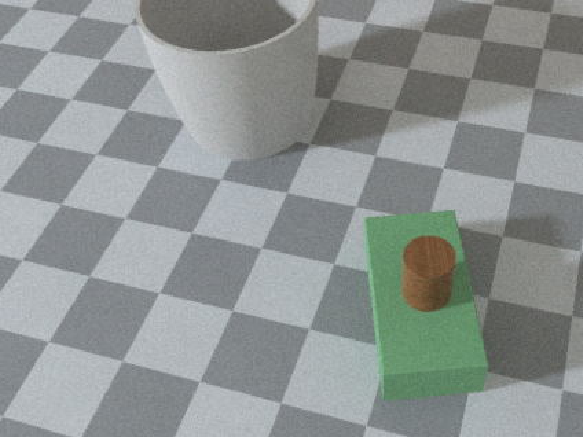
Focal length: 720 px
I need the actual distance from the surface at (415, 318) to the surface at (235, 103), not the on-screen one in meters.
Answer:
0.120
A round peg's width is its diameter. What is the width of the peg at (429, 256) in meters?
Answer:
0.018
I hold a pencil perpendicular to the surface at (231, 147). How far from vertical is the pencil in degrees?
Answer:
78
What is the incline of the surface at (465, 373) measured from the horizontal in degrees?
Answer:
88
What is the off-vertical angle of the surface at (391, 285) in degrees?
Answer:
90
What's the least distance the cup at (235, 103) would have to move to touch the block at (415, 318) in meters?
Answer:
0.065
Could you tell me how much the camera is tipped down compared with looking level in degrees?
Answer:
50
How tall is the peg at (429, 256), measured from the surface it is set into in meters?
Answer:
0.022
